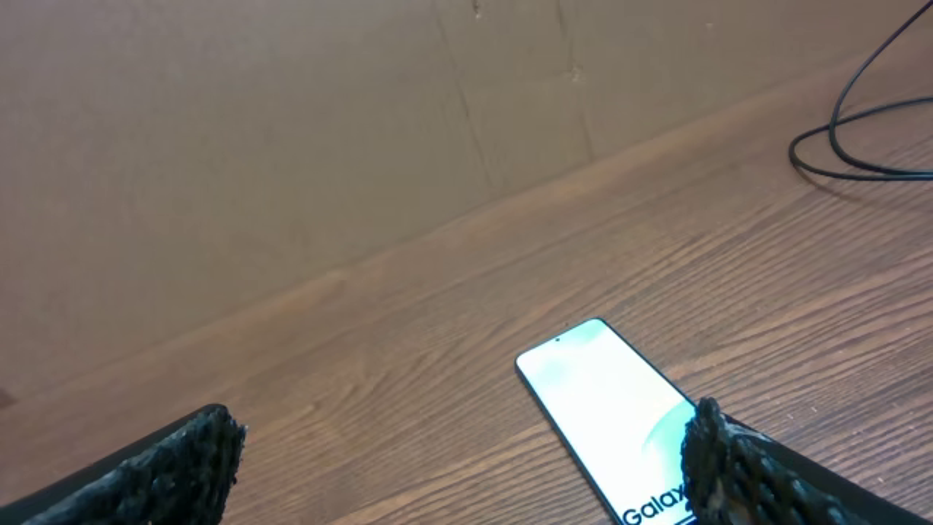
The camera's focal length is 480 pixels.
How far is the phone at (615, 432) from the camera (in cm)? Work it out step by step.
Actual span ≈ 7.5 cm
Endpoints: (574, 459), (680, 392)
Span in the image = √((680 − 574)² + (459 − 392)²) = 125 px
Distance from the camera = focal length × actual span / span in the image = 480 × 7.5 / 125 = 28.8 cm
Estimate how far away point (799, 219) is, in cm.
39.5
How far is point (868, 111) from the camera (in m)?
0.508
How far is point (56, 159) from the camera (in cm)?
50.5
